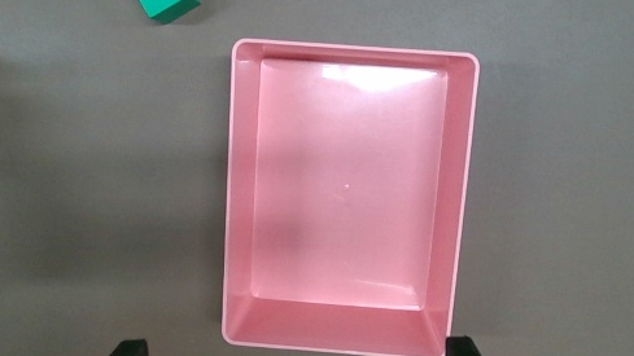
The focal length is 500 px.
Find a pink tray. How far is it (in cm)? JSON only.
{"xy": [352, 135], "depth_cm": 60.3}
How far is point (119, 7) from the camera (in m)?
0.59
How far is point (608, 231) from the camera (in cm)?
60.5
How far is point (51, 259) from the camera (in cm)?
64.2
